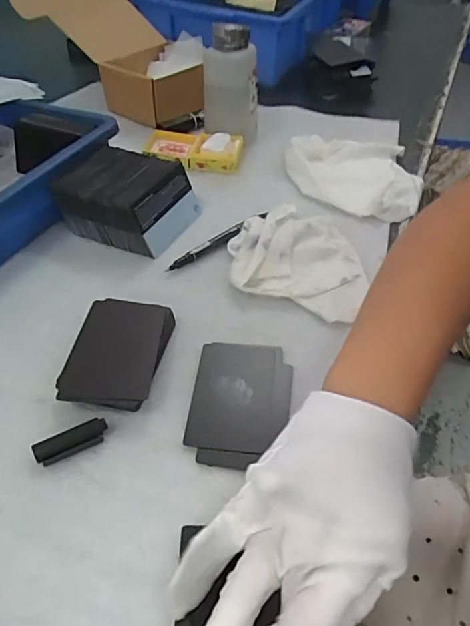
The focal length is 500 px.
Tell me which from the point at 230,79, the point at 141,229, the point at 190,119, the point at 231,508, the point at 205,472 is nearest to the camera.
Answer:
the point at 231,508

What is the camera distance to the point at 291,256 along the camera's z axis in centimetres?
42.7

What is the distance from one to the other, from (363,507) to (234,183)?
38.1 centimetres

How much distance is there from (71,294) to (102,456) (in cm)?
16.3

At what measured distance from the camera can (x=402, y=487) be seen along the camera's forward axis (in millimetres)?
245

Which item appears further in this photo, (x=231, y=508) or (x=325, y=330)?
(x=325, y=330)

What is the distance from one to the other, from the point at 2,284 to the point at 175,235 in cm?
15.5

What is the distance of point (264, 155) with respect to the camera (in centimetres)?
56.4

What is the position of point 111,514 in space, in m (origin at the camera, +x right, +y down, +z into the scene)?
(-0.069, 0.112, 0.278)

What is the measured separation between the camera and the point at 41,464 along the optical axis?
11.86 inches

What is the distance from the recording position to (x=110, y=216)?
17.04 inches

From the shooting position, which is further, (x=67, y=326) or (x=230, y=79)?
(x=230, y=79)

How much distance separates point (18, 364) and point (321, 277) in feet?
0.812

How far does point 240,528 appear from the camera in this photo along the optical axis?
247mm

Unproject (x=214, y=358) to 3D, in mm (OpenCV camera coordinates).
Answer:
(-15, 33, 365)

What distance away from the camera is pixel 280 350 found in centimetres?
36.7

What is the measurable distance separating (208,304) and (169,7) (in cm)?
50.2

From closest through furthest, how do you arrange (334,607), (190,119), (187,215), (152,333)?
(334,607) → (152,333) → (187,215) → (190,119)

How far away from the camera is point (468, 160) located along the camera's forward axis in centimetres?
121.7

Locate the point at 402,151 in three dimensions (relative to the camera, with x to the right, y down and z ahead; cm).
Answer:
(19.3, -18.5, 57.2)

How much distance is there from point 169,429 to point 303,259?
191mm

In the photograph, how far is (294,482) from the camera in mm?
251

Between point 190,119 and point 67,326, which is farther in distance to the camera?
point 190,119
